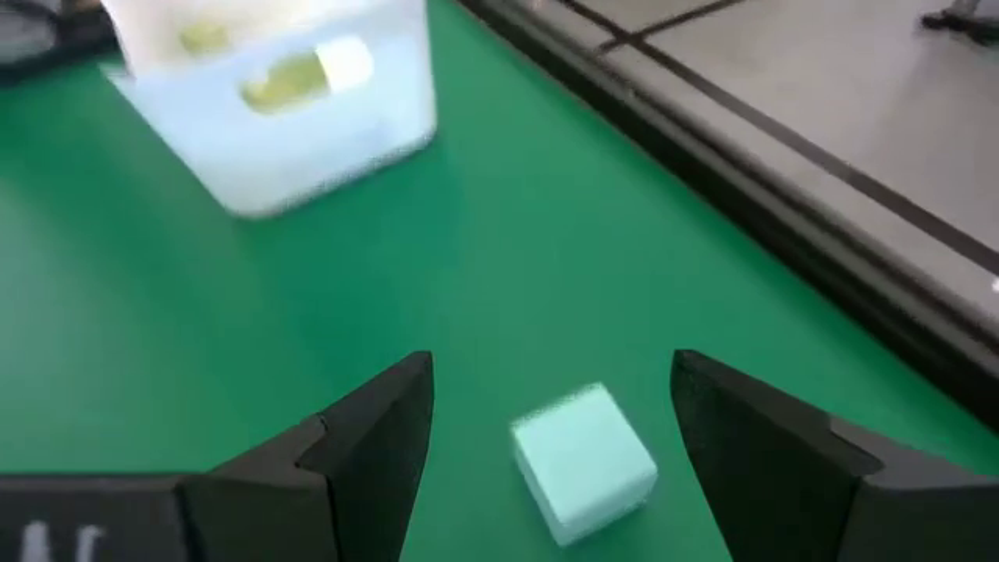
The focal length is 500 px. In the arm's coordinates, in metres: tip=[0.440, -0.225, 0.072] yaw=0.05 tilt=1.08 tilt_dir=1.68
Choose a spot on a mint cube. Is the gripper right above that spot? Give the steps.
Mint cube: at (583, 462)
Spot straight below the gripper: (555, 449)
Offset right in the picture ≈ 0.008 m
Offset up in the picture ≈ -0.004 m
Picture right, in the arm's axes = (cos(yaw), sin(yaw)) = (cos(0.05), sin(0.05)) = (0.999, 0.050)
Picture up, in the arm's axes = (-sin(yaw), cos(yaw)) = (-0.050, 0.999)
Move = offset right * picture right + offset up * picture up = 0.008 * (0.999, 0.050) + (-0.004) * (-0.050, 0.999) = (0.008, -0.004) m
New position = tip + move = (0.440, -0.225) + (0.008, -0.004) = (0.448, -0.229) m
Length of the move = sqrt(0.008^2 + (-0.004)^2) = 0.009 m
Lined up (within 0.02 m)? 0.009 < 0.02, so yes
